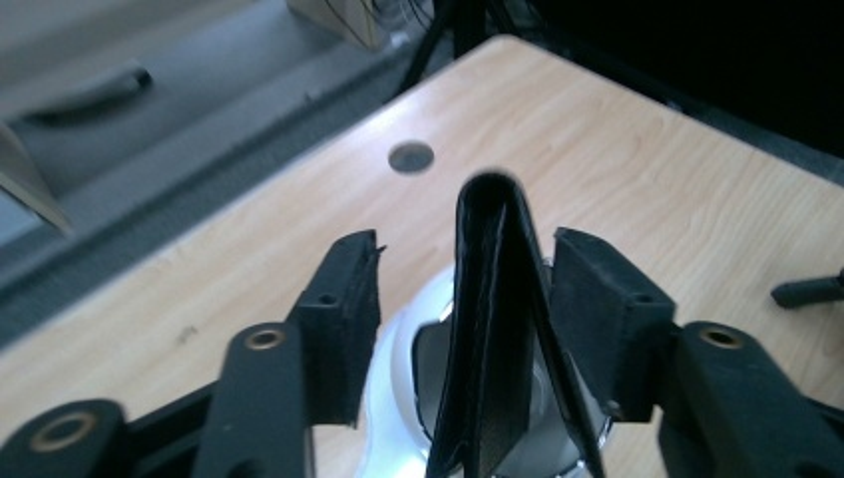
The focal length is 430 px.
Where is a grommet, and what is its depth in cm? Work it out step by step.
Location: (413, 156)
Opposite edges: (389, 157), (432, 157)
Size in the image = 432 - 389 = 43 px
Real size ~ 4.7 cm
Distance from the camera = focal length * real size / size in the image = 430 * 4.7 / 43 = 47.0 cm
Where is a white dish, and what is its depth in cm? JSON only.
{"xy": [397, 351], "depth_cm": 23.9}
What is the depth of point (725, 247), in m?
0.37
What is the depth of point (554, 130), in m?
0.47
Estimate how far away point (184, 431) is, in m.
0.06
